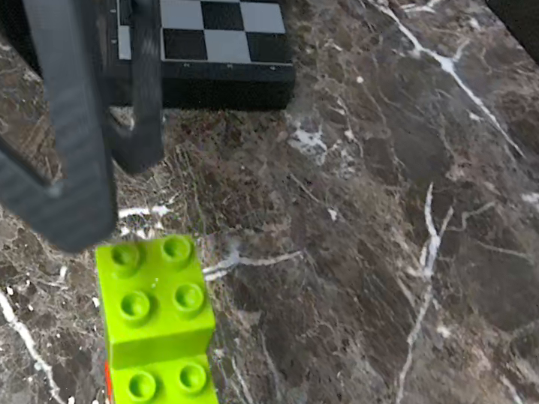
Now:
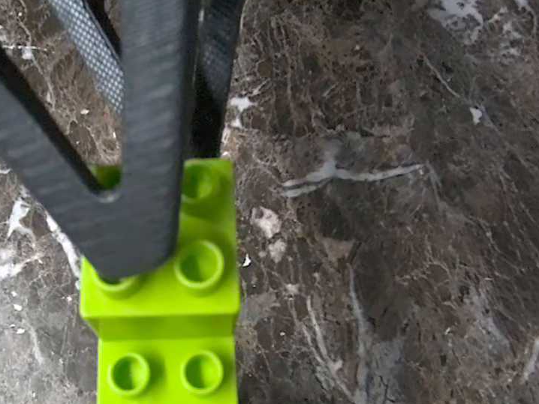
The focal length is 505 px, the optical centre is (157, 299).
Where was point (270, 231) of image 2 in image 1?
hidden
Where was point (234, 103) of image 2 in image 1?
[155, 211]
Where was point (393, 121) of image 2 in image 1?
[276, 220]
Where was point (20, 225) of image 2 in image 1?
out of view
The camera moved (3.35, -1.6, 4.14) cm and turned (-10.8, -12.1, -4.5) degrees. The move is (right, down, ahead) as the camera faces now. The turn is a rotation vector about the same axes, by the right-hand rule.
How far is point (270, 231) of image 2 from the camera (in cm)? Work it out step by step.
In image 1: hidden, so can't triangulate
Estimated depth ≈ 25.5 cm
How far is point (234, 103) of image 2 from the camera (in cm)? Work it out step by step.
In image 1: (155, 211)
Lens distortion: small, but non-square pixels can throw off triangulation
Estimated depth ≈ 27.5 cm
